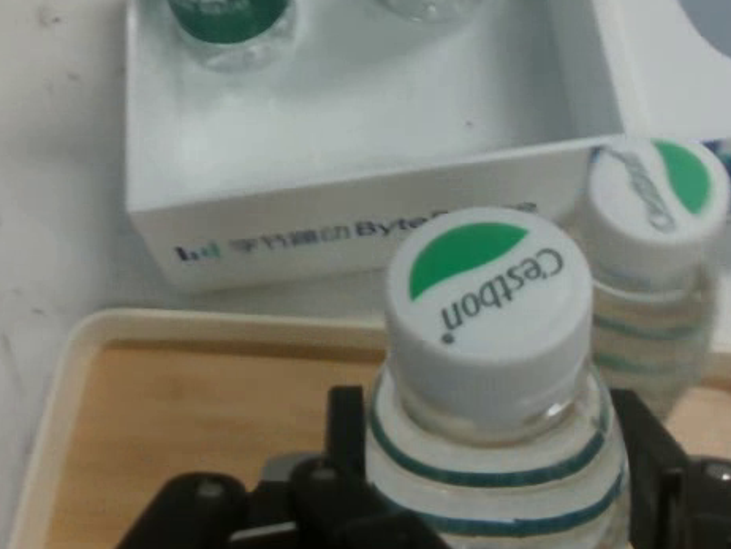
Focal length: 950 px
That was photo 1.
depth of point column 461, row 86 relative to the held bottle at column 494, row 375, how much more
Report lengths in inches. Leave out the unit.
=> 12.8
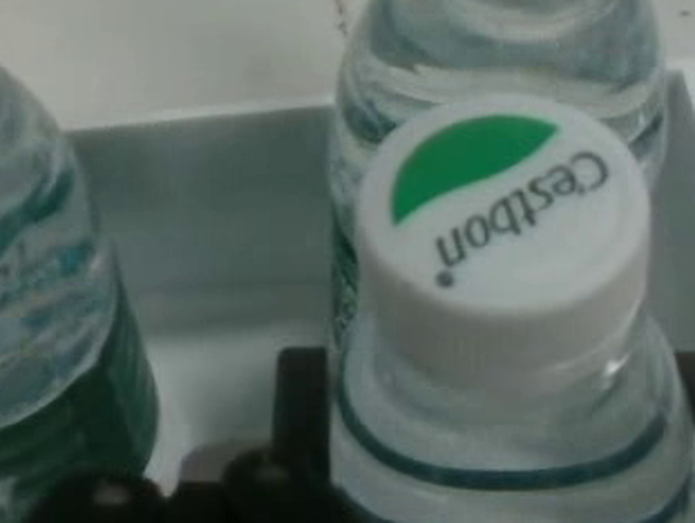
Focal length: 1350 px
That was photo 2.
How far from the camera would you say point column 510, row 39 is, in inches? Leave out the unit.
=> 8.1
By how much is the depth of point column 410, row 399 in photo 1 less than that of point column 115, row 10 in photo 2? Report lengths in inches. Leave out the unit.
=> 10.3
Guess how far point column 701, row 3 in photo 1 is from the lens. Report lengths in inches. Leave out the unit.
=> 15.2
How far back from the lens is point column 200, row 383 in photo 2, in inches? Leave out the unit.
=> 13.8
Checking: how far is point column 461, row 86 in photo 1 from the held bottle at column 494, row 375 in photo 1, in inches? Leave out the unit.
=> 13.5
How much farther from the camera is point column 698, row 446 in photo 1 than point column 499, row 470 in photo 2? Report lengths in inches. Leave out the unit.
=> 8.8
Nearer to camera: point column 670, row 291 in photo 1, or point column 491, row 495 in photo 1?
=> point column 491, row 495 in photo 1
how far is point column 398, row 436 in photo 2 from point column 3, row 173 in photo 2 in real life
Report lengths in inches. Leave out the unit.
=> 3.4
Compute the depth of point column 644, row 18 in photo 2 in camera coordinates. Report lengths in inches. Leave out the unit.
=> 8.6
